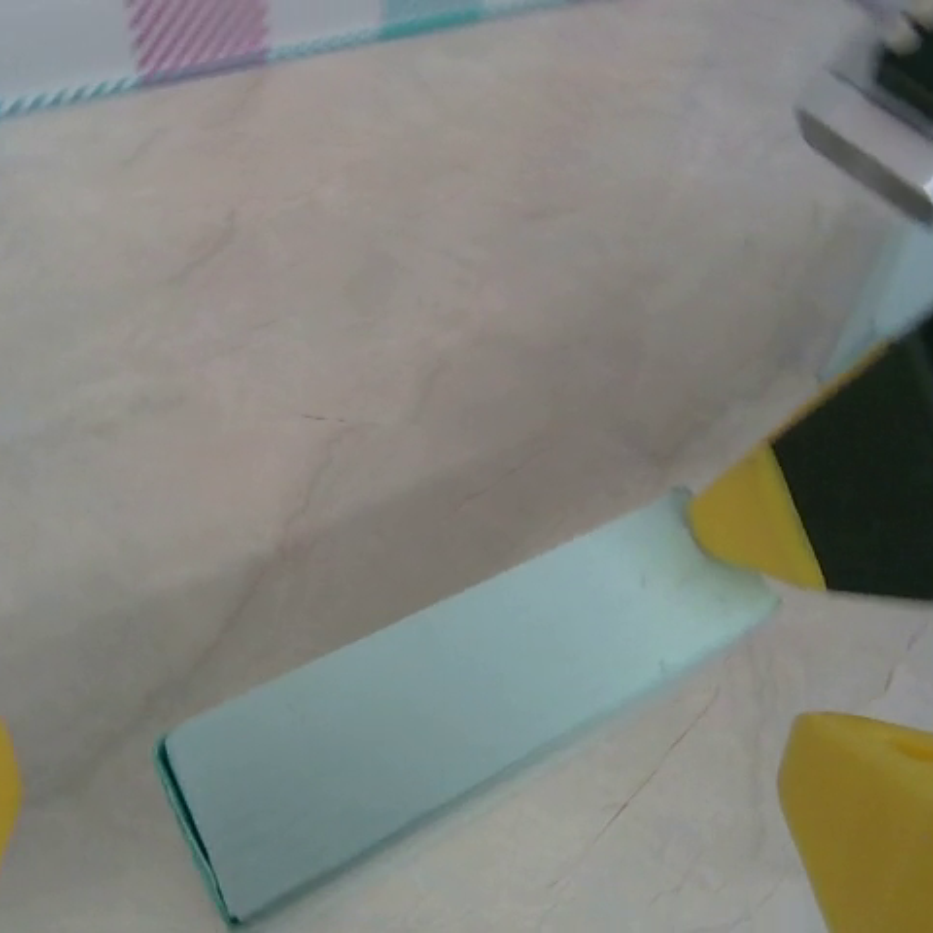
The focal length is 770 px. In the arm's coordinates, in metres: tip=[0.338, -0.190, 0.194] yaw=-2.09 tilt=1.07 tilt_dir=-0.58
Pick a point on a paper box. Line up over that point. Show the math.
Paper box: at (461, 716)
Where the gripper would land: (354, 851)
Error right in the picture: about 0.022 m
Error up in the picture: about 0.028 m
Picture right, in the arm's axes = (cos(yaw), sin(yaw)) = (cos(-2.09), sin(-2.09)) = (-0.496, -0.868)
Picture up, in the arm's axes = (-sin(yaw), cos(yaw)) = (0.868, -0.496)
Move = error right * picture right + error up * picture up = 0.022 * (-0.496, -0.868) + 0.028 * (0.868, -0.496) = (0.013, -0.033) m
Goal = tip + move = (0.338, -0.190) + (0.013, -0.033) = (0.351, -0.223) m
Distance to move = sqrt(0.013^2 + (-0.033)^2) = 0.035 m
Lined up before moving (within 0.02 m)? 0.035 >= 0.02, so no
